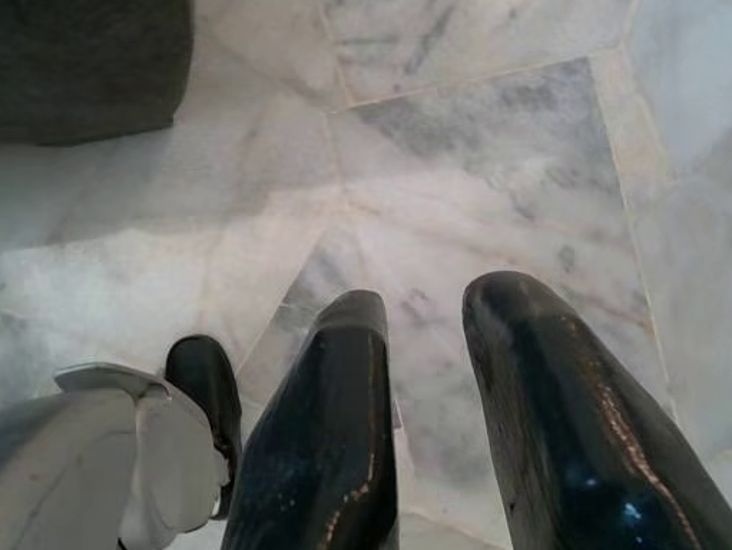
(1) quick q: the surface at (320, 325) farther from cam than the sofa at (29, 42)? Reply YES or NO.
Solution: NO
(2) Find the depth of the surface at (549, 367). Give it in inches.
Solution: 2.7 inches
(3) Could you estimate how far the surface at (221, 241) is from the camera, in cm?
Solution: 63.6 centimetres
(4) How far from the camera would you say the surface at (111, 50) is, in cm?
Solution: 42.1 centimetres
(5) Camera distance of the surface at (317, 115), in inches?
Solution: 25.5 inches
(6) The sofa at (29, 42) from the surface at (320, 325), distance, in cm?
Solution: 39.7 centimetres
